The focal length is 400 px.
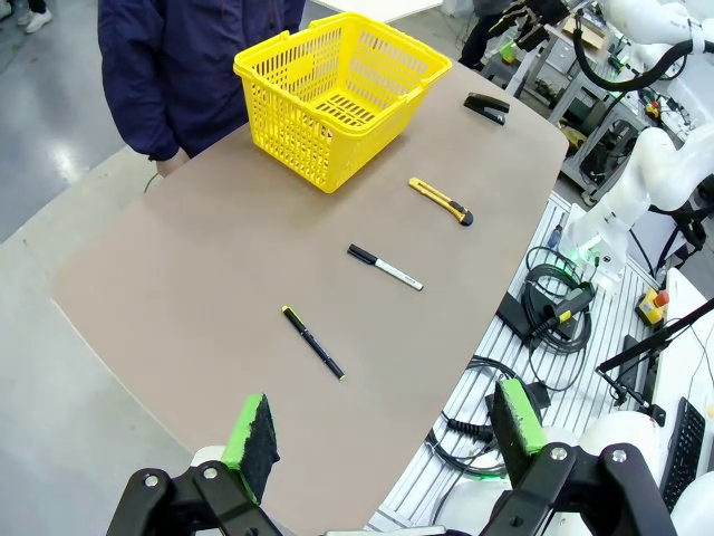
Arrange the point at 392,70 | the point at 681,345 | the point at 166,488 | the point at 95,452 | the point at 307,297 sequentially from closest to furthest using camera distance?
the point at 166,488
the point at 307,297
the point at 392,70
the point at 681,345
the point at 95,452

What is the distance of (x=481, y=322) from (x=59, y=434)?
138.9 centimetres

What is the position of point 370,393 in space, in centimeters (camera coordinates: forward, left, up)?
(55.1, -2.2, -17.3)

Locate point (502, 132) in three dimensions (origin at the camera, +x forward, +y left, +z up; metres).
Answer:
(0.952, -0.379, 0.356)

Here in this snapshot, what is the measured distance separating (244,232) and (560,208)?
0.922 meters

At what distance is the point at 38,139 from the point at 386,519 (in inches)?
95.03

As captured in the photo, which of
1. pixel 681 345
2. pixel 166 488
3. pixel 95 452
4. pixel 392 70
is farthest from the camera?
pixel 95 452

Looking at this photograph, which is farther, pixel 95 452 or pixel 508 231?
pixel 95 452

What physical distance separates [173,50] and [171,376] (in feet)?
1.918

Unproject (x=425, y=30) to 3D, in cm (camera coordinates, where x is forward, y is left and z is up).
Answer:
(324.4, -65.0, 221.9)

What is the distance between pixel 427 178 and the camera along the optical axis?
2.601 feet

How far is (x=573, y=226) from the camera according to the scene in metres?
1.010

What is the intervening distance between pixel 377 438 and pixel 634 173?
0.828 metres

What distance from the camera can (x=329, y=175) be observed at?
64.7 centimetres

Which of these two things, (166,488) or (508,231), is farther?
(508,231)

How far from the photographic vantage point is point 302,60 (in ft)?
2.293

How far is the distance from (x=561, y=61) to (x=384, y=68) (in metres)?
3.465

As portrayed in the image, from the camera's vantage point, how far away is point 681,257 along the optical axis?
196.4cm

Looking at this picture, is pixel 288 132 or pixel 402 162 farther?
pixel 402 162

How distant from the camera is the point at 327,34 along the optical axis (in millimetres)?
705

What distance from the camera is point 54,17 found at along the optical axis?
7.580ft

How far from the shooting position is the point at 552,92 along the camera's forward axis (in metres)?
2.863

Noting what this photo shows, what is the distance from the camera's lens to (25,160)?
5.203ft
